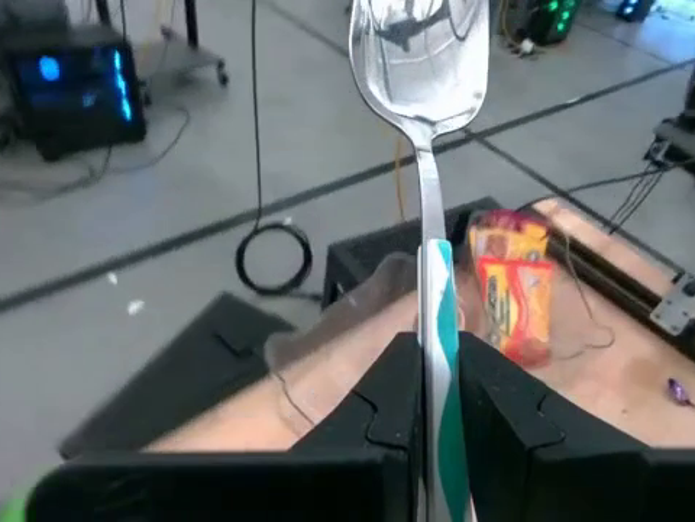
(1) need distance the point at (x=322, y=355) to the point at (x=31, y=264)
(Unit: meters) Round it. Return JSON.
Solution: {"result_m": 1.53}
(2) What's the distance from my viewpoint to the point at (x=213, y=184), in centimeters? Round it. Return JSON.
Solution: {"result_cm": 219}
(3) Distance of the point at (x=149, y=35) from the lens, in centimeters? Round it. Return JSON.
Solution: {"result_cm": 282}
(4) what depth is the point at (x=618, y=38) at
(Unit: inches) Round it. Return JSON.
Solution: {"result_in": 189}
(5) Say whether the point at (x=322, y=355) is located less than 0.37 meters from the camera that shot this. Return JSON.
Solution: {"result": false}
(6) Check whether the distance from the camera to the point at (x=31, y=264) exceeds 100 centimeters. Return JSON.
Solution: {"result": true}
